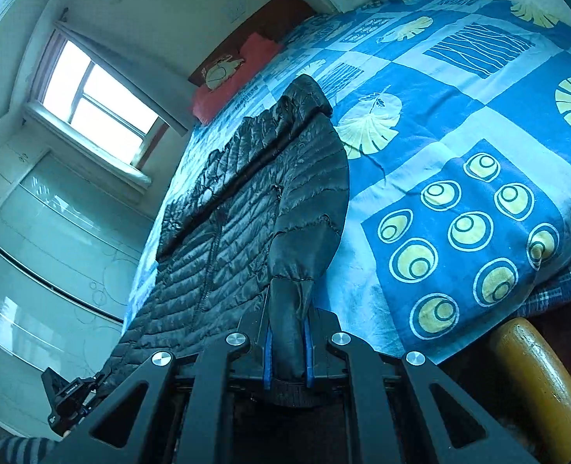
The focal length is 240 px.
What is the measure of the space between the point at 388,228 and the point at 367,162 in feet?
0.306

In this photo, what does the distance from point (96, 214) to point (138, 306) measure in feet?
7.110

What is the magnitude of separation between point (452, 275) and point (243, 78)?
1.632 metres

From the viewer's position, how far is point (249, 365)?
6.9 cm

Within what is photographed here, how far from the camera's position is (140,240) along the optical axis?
7.742ft

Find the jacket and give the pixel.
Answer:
[250, 200]

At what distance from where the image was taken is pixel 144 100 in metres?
1.587

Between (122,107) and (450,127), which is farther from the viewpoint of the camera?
(122,107)

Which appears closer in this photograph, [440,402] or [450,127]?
[440,402]

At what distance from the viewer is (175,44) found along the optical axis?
54.79 inches

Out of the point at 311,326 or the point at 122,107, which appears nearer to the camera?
the point at 311,326

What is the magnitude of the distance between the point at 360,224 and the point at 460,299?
115 mm

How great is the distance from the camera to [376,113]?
279 millimetres

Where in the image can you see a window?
(94, 99)

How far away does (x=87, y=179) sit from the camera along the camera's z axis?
2026 mm

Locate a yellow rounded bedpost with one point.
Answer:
(538,383)

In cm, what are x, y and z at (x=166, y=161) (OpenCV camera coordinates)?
(-121.4, -71.8, 218.5)

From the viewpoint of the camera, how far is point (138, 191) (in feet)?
7.661

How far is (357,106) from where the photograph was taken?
0.317 m

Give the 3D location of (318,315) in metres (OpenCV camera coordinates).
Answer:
(0.014, 0.036, 0.098)
